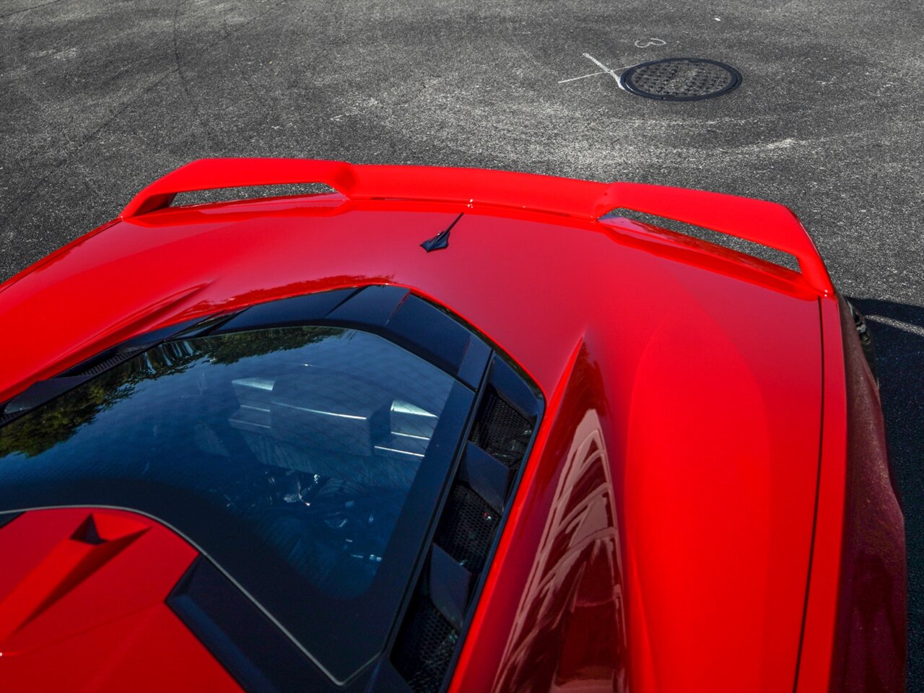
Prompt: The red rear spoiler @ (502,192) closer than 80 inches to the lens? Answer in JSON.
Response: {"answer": false}

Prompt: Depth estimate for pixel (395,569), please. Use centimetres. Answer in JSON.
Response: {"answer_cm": 235.0}

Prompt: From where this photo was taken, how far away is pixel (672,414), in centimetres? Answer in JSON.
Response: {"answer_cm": 264.4}

